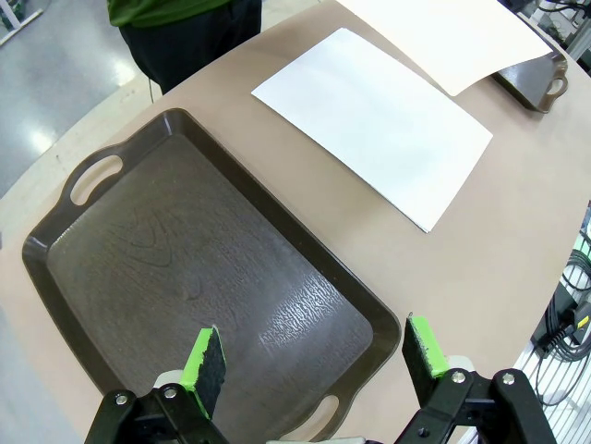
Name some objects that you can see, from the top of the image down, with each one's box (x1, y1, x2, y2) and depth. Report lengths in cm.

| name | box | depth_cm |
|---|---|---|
| brown serving tray | [492, 22, 568, 114] | 48.3 |
| white paper sheet | [252, 29, 492, 232] | 42.6 |
| brown serving tray | [23, 109, 401, 444] | 36.2 |
| black coiled cable | [535, 230, 591, 407] | 46.9 |

